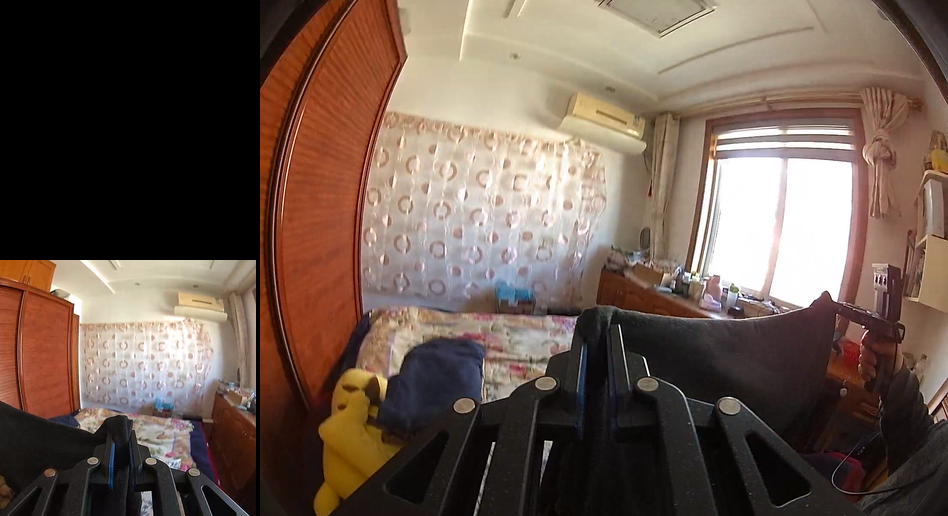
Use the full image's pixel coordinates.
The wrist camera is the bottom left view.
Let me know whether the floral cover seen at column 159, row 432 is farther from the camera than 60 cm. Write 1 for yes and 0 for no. 1
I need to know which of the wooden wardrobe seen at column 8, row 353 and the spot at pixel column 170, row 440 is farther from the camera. the spot at pixel column 170, row 440
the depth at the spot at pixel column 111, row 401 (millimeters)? 2562 mm
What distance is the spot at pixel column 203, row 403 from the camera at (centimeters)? 220.8 cm
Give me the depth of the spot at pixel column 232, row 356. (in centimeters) 199.4 cm
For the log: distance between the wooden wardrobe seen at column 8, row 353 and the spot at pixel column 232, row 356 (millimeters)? 3026 mm
